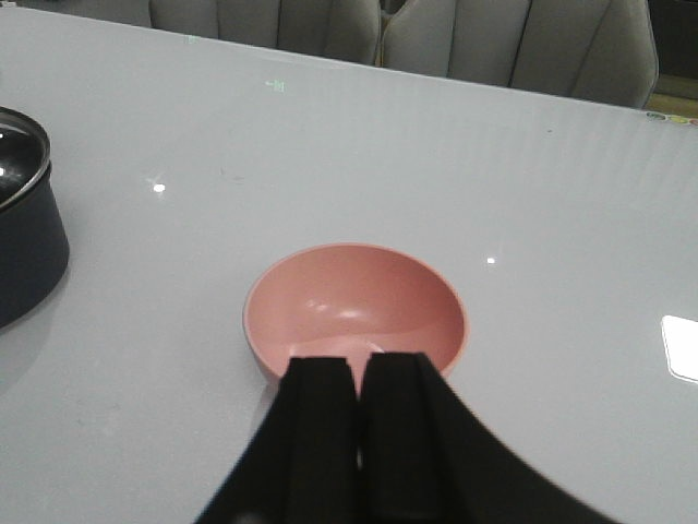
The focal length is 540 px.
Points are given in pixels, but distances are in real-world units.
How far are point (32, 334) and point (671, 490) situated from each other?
42.1 centimetres

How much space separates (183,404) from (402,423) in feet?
0.926

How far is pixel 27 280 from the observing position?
37.8cm

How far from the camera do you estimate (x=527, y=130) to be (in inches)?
27.74

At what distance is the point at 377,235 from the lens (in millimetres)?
498

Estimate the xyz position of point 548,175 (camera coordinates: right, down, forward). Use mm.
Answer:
(230, -84, 611)

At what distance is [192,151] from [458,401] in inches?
22.12

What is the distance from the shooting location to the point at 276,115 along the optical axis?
694 millimetres

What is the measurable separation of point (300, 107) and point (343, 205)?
244 millimetres

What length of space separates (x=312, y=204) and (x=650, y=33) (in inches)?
28.11

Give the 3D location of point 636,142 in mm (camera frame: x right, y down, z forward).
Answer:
(374, -138, 694)

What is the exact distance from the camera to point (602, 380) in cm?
37.9

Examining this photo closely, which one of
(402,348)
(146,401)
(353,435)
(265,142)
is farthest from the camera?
(265,142)

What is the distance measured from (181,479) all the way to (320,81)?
0.626 meters

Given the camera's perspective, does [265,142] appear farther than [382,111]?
No

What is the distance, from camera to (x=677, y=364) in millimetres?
397

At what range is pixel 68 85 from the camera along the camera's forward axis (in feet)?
2.378

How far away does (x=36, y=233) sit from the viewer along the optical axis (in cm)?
37.6

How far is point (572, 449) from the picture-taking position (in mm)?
333

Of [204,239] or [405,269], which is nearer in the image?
[405,269]

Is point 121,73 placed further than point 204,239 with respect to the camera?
Yes

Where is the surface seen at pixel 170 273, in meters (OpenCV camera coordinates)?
(-0.141, 0.019, 0.438)

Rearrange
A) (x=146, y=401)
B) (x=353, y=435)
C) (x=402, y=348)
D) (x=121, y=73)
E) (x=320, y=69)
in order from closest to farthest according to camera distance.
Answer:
1. (x=353, y=435)
2. (x=146, y=401)
3. (x=402, y=348)
4. (x=121, y=73)
5. (x=320, y=69)
